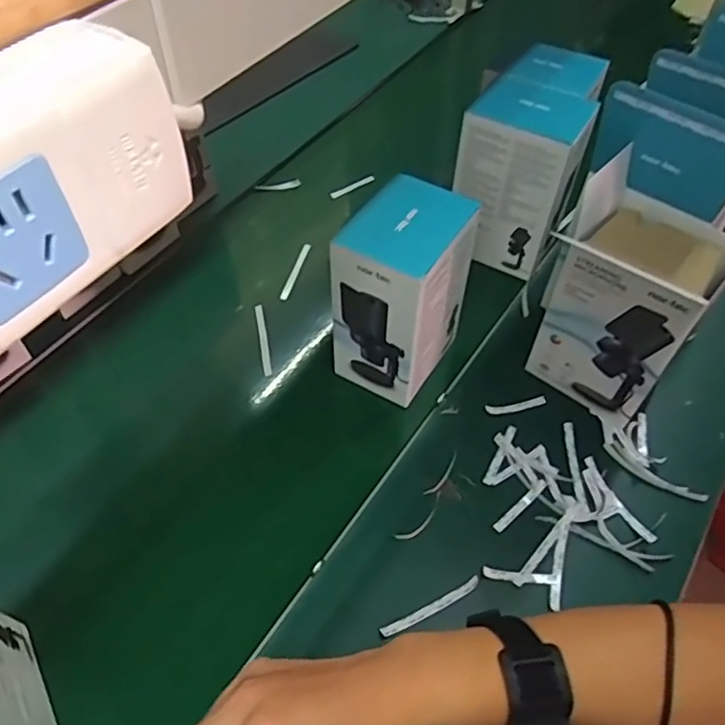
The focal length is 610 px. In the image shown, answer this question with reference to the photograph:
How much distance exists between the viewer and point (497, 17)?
1.66 m

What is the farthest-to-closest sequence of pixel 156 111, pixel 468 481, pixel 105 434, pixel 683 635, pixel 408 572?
pixel 105 434, pixel 468 481, pixel 408 572, pixel 683 635, pixel 156 111

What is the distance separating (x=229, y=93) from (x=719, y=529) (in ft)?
4.87

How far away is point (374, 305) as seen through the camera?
27.83 inches

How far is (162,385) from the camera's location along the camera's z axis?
1041 millimetres

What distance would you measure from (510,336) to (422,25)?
91.5 centimetres

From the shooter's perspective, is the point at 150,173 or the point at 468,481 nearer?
the point at 150,173

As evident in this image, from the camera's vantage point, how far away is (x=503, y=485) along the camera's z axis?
0.75 metres

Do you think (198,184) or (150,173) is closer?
(150,173)

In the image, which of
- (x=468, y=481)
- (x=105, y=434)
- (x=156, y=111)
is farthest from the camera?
(x=105, y=434)

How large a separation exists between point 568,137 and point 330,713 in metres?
0.75

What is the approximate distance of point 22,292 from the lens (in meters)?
0.16

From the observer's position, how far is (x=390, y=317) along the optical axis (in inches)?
27.88

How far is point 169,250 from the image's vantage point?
1.02 m

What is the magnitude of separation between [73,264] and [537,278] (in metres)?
0.85

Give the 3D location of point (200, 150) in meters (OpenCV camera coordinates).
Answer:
(-0.262, -0.341, 1.014)

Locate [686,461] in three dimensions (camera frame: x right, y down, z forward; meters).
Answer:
(0.430, 0.133, 0.808)

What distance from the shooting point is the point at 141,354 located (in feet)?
3.38

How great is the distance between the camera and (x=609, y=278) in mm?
674

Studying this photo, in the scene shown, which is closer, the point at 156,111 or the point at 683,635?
the point at 156,111

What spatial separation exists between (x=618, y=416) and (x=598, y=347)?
11.3cm

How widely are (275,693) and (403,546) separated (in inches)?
15.93

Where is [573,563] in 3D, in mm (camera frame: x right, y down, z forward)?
(239, 228, 682)
